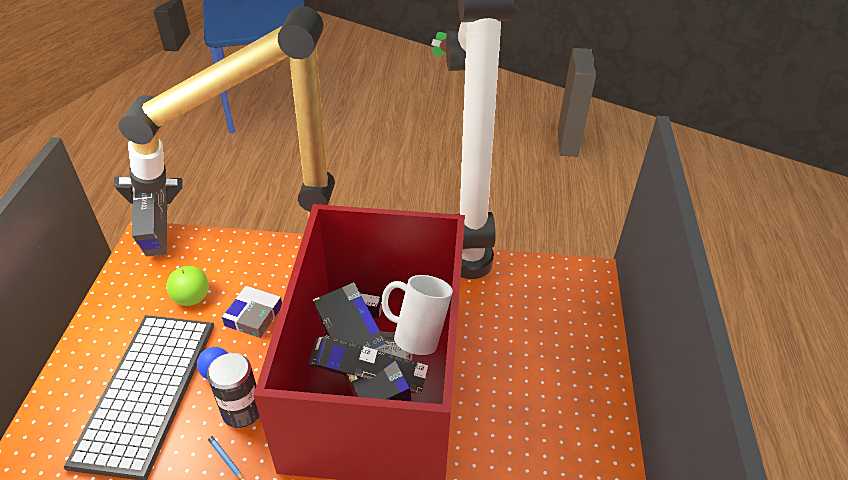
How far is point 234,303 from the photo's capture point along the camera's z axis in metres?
1.26

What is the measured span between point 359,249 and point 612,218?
176.5 cm

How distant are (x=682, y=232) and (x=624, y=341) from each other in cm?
33.4

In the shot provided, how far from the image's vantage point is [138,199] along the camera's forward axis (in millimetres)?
1312

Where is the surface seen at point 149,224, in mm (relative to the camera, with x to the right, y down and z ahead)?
(-517, -29, 1288)

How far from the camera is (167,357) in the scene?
118.5 centimetres

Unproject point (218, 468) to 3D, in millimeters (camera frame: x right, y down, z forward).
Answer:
(-318, 354, 1060)

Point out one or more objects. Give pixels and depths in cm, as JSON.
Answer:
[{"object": "keyboard", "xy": [141, 399], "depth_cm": 112.5}, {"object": "box", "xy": [252, 311], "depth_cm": 124.7}]

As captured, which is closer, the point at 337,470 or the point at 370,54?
the point at 337,470

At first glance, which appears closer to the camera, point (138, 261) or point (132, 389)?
point (132, 389)

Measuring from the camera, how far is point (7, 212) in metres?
1.19

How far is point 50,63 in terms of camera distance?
311.5 centimetres

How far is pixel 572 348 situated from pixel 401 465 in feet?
1.32

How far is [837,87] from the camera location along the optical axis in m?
2.76

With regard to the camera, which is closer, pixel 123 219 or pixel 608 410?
pixel 608 410

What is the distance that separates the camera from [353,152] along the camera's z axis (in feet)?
9.96

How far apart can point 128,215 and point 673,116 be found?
244.7 centimetres

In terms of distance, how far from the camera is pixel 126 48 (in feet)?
11.29
